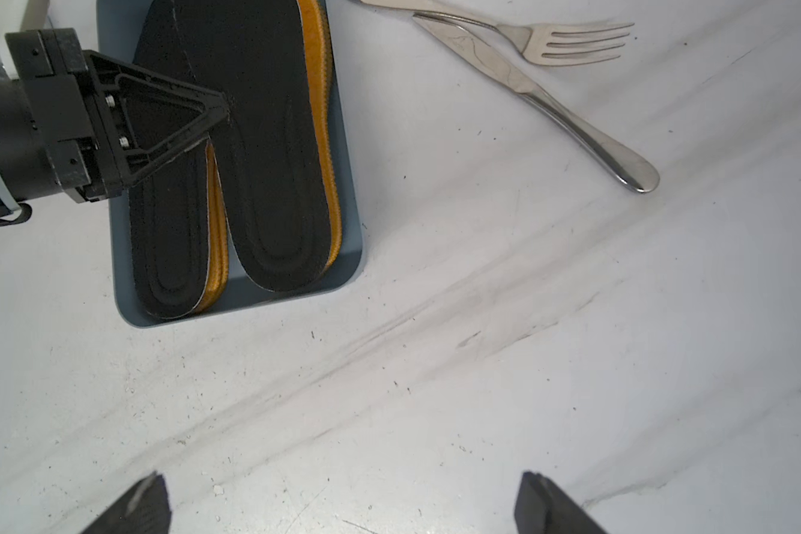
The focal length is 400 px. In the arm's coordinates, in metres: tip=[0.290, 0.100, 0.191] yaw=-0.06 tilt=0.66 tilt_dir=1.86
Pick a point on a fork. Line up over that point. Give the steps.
Fork: at (553, 45)
Going straight down, the gripper lands at: (415, 396)
Gap right in the image ≈ 0.094 m
Gap up in the image ≈ 0.212 m
Image right, in the arm's axes = (cos(yaw), sin(yaw)) = (cos(-0.06), sin(-0.06)) = (0.998, -0.060)
Image up, in the arm's axes = (-sin(yaw), cos(yaw)) = (0.060, 0.998)
Move = gap right × image right + gap up × image up = 0.094 × (0.998, -0.060) + 0.212 × (0.060, 0.998) = (0.107, 0.206) m
New position = tip + move = (0.290, 0.100) + (0.107, 0.206) = (0.397, 0.306) m
Distance to move = √(0.107² + 0.206²) = 0.232 m
Lined up already (within 0.02 m)? 0.232 ≥ 0.02, so no
